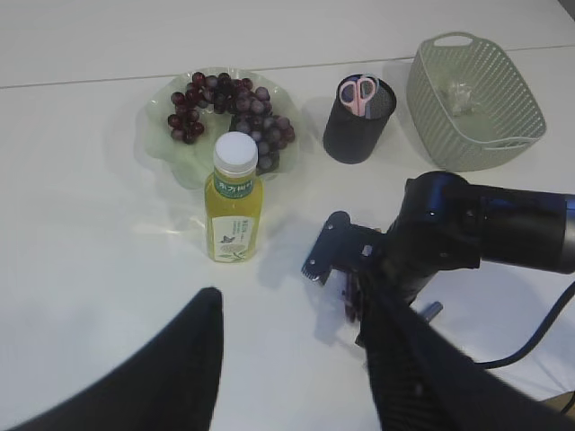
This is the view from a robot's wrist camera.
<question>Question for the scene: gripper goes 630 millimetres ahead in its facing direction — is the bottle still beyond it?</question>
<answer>no</answer>
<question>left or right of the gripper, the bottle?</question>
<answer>left</answer>
